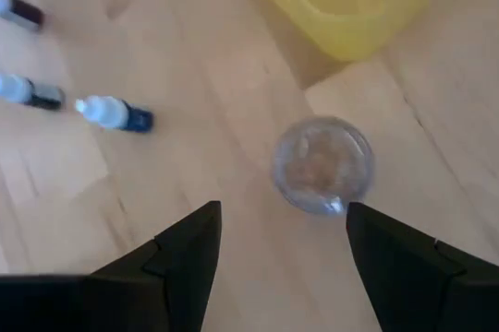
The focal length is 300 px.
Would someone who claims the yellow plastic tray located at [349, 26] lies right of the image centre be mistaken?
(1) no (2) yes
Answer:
(1)
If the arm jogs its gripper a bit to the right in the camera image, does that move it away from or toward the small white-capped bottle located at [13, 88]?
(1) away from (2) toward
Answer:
(1)
